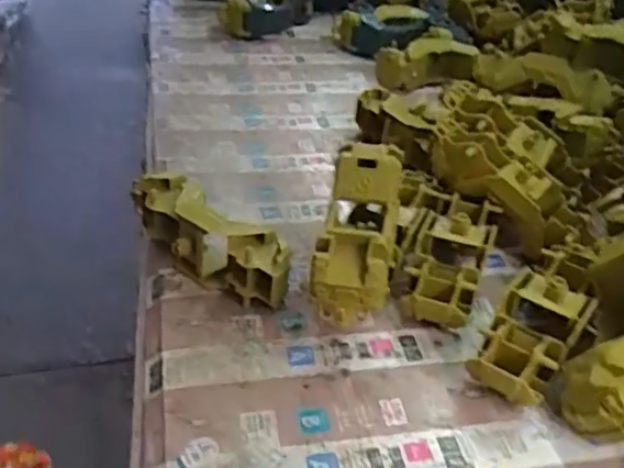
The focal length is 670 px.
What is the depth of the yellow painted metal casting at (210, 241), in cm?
55.8
